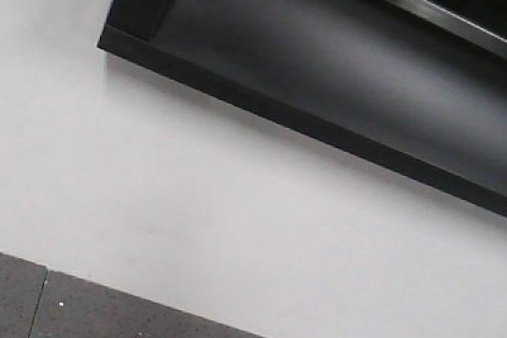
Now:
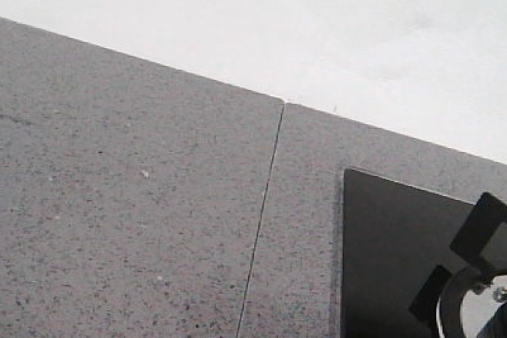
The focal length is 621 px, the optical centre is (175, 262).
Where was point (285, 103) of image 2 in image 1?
[48, 271]
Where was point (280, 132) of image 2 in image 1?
[38, 309]
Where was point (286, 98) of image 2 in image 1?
[50, 265]
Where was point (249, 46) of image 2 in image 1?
[16, 228]
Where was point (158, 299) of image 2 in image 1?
out of view
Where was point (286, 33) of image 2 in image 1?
[47, 224]
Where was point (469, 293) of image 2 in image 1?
out of view
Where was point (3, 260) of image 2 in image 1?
out of view
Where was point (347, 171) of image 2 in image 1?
out of view
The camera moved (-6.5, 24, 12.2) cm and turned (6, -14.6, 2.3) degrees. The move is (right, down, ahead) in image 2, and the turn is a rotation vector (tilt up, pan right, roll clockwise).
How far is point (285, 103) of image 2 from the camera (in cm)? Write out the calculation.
Same point in image 1: (48, 271)
Lens distortion: small
Without the rotation = (48, 271) rotated by (-6, 14.6, -2.3) degrees = (210, 338)
Shift in y = 338 - 103 = 235 px
Pixels from centre = 338 - 262 = 76 px
Depth = (focal length * move down - pixels from centre * move ahead) / shift = (621 * 24 - 76 * 12.2) / 235 = (14904 - 927.2) / 235 = 13976.8 / 235 = 59.5 cm
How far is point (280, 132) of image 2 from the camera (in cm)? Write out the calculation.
Same point in image 1: (38, 309)
Lens distortion: small
Without the rotation = (38, 309) rotated by (-6, 14.6, -2.3) degrees = (201, 376)
Shift in y = 376 - 132 = 244 px
Pixels from centre = 376 - 262 = 114 px
Depth = (focal length * move down - pixels from centre * move ahead) / shift = (621 * 24 - 114 * 12.2) / 244 = (14904 - 1390.8) / 244 = 13513.2 / 244 = 55.4 cm
